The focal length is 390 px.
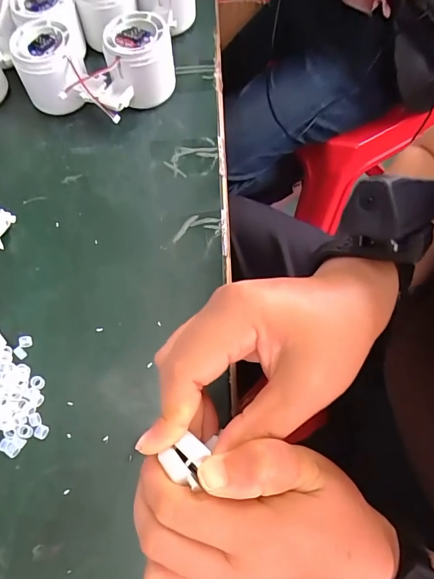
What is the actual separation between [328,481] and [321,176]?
2.666 ft

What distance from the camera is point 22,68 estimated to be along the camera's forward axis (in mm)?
354

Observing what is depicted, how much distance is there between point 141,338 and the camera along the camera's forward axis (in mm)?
284

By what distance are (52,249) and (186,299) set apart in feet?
0.399

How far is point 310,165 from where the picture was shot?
884 millimetres

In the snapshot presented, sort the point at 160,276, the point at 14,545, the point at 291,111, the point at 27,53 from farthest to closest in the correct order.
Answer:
the point at 291,111 > the point at 27,53 > the point at 160,276 > the point at 14,545

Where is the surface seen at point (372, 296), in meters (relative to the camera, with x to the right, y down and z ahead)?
(0.078, 0.005, 0.204)

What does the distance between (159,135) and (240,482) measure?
12.56 inches

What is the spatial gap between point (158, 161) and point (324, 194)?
25.45 inches

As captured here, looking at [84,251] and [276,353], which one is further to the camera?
[84,251]

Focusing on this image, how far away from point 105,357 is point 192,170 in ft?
0.589

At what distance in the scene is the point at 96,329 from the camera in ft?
0.940

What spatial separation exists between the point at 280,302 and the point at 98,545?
186 mm

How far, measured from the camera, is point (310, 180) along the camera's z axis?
920 millimetres

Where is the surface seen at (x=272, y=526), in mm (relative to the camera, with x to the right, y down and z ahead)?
(23, 100, 154)

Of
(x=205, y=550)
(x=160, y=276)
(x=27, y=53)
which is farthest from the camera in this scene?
(x=27, y=53)

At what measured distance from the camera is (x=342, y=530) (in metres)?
0.166

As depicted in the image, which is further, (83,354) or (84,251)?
(84,251)

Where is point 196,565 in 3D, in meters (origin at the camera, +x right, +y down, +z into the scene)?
(-0.009, 0.118, 0.151)

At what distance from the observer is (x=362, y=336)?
19.6 centimetres

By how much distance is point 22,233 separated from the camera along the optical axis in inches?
12.90

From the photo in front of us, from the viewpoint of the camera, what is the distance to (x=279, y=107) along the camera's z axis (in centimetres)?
72.3
